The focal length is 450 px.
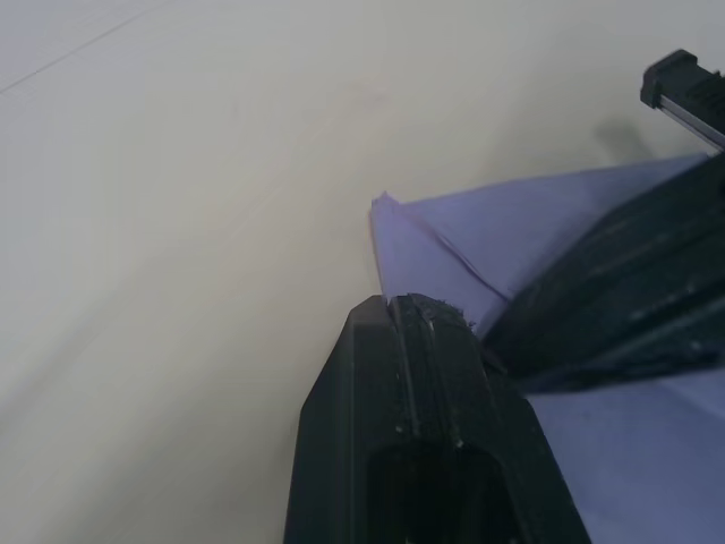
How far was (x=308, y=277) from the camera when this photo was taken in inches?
4.18

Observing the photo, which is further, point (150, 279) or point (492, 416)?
point (150, 279)

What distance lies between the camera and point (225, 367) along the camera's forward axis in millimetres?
92

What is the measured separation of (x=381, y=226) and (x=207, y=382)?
5.3 centimetres

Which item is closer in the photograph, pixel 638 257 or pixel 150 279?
pixel 638 257

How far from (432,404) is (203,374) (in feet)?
0.172

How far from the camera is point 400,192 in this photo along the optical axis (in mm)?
119

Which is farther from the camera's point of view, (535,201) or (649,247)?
(535,201)

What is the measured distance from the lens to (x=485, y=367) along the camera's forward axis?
65 mm

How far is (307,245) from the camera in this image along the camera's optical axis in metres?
0.111

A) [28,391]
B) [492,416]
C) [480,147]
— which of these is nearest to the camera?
[492,416]

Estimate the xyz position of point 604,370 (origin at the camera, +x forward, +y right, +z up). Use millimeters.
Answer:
(66, 36, -15)

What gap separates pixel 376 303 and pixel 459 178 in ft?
0.181

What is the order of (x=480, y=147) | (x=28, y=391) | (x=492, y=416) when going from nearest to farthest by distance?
1. (x=492, y=416)
2. (x=28, y=391)
3. (x=480, y=147)

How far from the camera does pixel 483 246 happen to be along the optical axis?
0.102 metres

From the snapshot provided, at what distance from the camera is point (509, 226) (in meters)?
0.104

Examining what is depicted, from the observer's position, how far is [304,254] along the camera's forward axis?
0.360 feet

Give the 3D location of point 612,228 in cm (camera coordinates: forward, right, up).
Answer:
(7.2, 4.1, 0.7)

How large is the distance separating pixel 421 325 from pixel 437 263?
32mm

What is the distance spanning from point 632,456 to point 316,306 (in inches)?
2.68

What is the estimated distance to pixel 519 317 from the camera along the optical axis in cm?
7.9

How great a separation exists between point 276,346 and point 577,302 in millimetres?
59

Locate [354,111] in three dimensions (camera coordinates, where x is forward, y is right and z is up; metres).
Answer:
(0.140, -0.003, 0.050)
